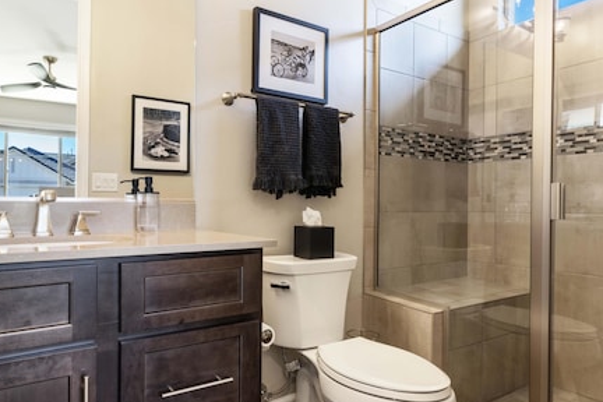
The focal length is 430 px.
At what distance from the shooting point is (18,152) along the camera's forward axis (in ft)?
4.34

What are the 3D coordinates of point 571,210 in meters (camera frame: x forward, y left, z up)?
(1.84, -1.08, -0.04)

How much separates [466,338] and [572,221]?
0.67m

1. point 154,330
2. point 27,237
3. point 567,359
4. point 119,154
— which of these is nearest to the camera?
point 154,330

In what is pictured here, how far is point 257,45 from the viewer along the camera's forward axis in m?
1.84

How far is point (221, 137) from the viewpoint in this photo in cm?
175

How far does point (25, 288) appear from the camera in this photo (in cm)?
83

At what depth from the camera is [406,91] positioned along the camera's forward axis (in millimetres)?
2355

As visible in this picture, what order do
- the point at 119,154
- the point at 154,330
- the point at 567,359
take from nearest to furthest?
the point at 154,330, the point at 119,154, the point at 567,359

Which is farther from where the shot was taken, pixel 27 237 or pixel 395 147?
pixel 395 147

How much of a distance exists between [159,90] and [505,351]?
1845 mm

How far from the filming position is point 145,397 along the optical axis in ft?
3.25

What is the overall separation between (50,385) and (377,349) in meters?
1.08

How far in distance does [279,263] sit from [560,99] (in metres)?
1.28

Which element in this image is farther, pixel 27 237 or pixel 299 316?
pixel 299 316

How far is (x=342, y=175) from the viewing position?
7.12ft

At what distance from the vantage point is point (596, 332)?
1.99 m

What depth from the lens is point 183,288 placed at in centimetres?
106

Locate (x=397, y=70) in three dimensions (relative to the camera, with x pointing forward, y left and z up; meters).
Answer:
(2.33, -0.49, 0.67)

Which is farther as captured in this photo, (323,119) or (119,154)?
(323,119)

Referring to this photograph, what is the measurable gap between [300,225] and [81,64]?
1055mm

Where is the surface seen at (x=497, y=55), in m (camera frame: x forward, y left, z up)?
(2.29, -0.96, 0.72)

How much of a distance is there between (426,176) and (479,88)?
52 cm
